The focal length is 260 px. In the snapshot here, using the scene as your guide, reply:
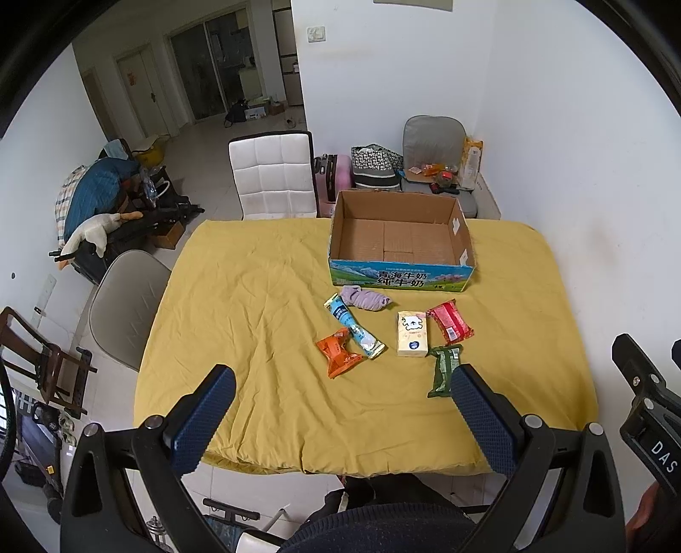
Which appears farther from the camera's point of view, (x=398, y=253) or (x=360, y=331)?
(x=398, y=253)

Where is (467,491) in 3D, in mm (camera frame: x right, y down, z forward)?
(588, 950, 842)

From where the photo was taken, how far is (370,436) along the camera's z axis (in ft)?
1.508

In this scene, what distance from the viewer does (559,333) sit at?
1.653ft

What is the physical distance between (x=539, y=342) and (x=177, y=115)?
5.551 meters

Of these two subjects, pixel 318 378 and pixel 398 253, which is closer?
pixel 318 378

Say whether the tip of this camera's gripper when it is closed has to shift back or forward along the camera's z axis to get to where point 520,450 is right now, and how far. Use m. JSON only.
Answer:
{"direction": "back", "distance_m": 0.073}

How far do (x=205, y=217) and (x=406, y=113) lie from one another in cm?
179.8

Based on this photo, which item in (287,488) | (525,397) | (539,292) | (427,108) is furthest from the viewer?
(427,108)

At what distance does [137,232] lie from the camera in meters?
1.513

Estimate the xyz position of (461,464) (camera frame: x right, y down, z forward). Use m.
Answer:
(0.249, 0.368, 0.413)

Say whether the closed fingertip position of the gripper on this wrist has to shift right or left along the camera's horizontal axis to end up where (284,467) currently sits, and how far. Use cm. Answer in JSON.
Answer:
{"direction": "left", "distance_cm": 12.0}

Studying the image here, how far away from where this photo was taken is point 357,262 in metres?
0.564

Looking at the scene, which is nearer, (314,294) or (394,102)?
(314,294)

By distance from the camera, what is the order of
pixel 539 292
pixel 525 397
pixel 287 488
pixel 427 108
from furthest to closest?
pixel 427 108 → pixel 287 488 → pixel 539 292 → pixel 525 397

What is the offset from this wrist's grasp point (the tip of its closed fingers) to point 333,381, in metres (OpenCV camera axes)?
(-0.018, 0.163, 0.401)

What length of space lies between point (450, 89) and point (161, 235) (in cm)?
229.5

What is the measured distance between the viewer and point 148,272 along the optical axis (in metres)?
0.731

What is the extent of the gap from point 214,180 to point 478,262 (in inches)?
103.24

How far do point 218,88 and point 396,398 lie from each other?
505.9 centimetres

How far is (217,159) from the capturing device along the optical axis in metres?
2.596

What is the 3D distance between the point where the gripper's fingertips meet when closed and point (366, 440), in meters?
0.423

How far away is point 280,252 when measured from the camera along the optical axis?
722mm

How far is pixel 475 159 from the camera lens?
1.170 metres

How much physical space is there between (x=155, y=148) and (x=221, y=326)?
381.5cm

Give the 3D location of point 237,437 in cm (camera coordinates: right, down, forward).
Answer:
(-22.1, 31.5, 45.4)

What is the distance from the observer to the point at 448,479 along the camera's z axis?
2.932 feet
